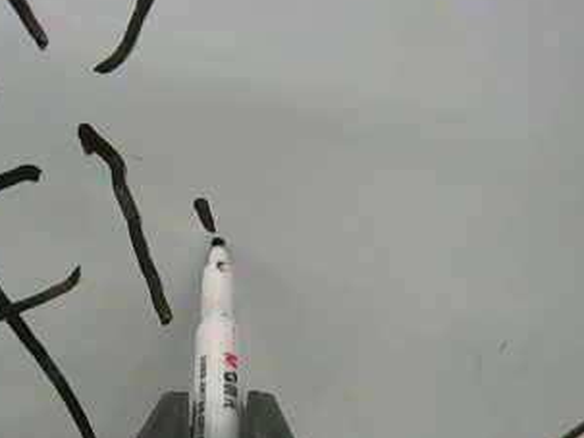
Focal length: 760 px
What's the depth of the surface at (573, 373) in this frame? about 0.278 metres
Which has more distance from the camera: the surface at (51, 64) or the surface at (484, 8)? the surface at (484, 8)
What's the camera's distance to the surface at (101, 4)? about 0.150 metres
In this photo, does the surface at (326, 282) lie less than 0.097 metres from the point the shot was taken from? no
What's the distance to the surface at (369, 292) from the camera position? about 0.214 metres
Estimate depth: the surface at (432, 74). about 0.191 metres
